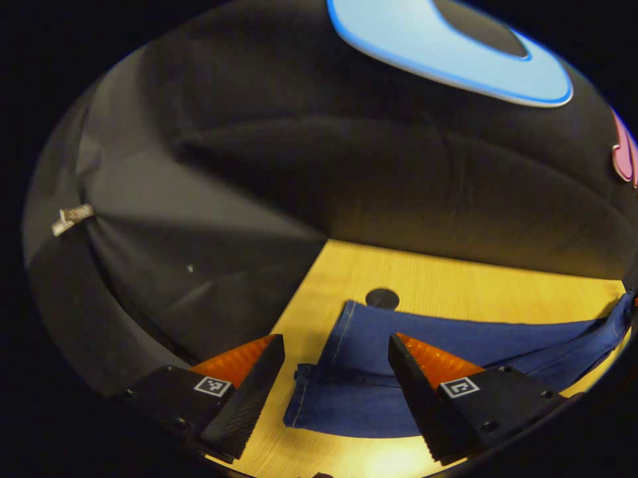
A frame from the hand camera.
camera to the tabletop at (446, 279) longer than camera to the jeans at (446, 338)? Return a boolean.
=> true
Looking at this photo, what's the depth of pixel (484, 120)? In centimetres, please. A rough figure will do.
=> 14
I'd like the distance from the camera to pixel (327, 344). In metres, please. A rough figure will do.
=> 0.27
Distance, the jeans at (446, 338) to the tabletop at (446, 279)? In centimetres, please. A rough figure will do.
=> 15
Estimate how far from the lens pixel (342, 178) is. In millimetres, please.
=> 283
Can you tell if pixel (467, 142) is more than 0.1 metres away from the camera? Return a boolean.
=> true
